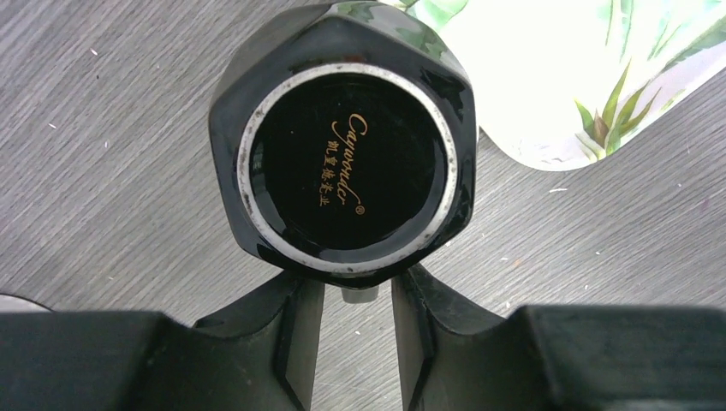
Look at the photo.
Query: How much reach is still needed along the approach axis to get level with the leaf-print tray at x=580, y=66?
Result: 0.08 m
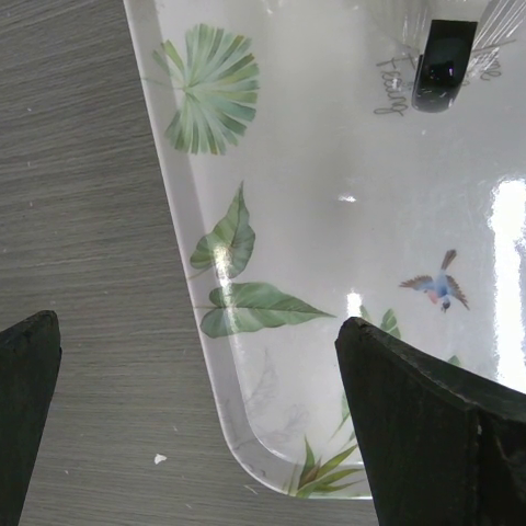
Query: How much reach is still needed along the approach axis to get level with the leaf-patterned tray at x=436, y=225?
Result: 0.09 m
